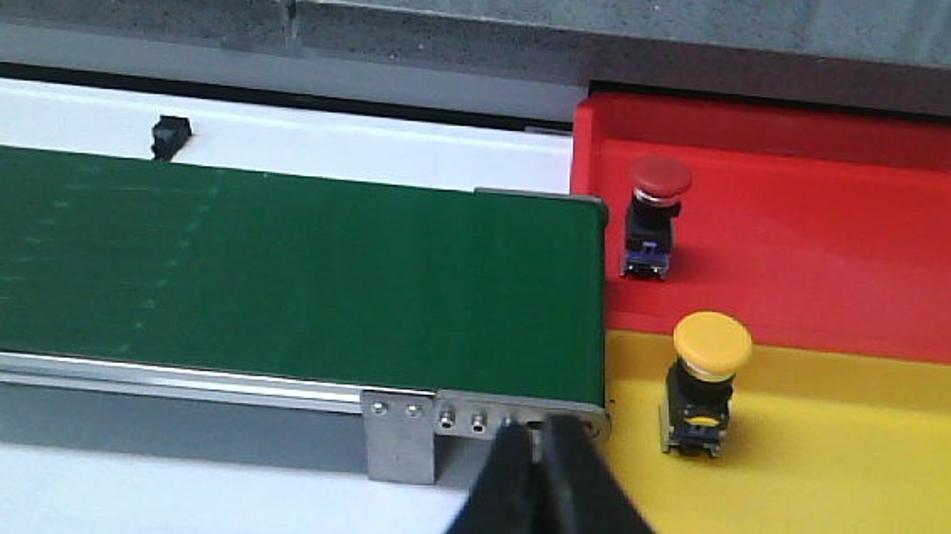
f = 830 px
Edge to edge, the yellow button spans 36 mm.
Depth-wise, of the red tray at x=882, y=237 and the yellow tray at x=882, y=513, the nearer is the yellow tray.
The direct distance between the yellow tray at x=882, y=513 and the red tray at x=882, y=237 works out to 230 mm.
